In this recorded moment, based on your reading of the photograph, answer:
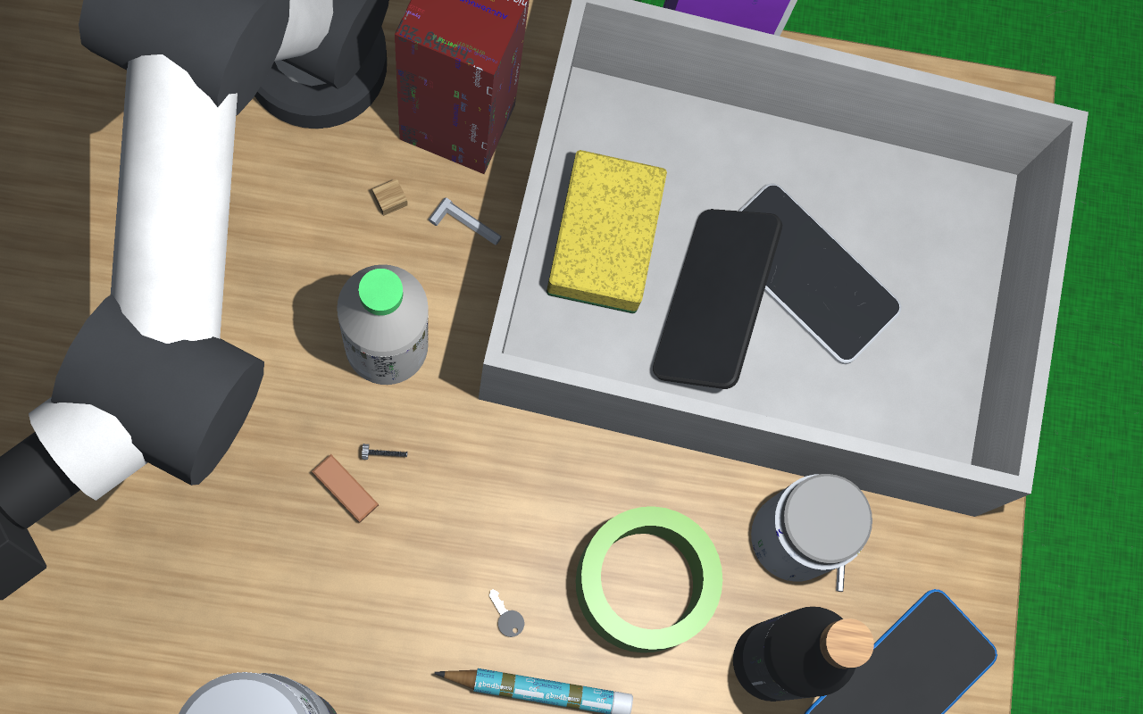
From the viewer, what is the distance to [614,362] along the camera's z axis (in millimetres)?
1243

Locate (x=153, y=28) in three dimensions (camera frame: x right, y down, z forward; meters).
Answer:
(-0.245, -0.192, 0.926)

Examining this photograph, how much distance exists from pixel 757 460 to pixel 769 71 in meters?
0.301

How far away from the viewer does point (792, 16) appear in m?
2.176

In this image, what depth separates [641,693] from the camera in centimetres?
118.8

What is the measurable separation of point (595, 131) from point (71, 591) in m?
0.540

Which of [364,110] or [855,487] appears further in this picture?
[364,110]

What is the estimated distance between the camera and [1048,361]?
1.151 meters

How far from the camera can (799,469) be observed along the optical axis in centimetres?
121.6

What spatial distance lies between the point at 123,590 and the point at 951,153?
2.423 ft

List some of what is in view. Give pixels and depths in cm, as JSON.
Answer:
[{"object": "phone", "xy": [718, 298], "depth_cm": 123.2}]

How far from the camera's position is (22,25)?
126.9 centimetres

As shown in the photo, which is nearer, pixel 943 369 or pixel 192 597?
pixel 192 597

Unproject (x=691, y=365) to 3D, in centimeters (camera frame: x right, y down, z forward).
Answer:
(9.2, 0.7, 121.8)

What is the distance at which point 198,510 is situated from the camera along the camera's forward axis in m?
1.191

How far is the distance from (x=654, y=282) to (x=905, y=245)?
0.685 ft

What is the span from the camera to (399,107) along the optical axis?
120.8 centimetres

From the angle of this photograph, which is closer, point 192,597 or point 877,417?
point 192,597
